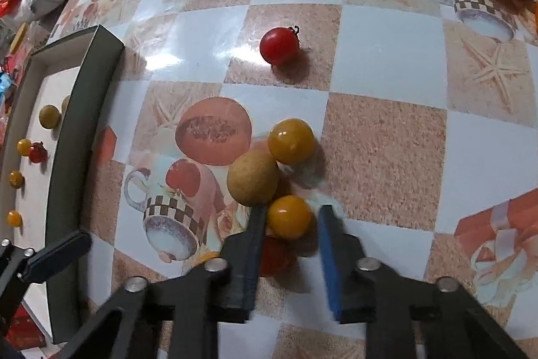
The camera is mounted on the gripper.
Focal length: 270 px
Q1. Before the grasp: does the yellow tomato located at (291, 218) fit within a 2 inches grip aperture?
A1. Yes

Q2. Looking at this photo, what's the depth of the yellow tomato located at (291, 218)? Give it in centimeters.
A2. Close to 11.4 centimeters.

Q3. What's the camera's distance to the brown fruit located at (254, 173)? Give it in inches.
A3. It's about 4.7 inches away.

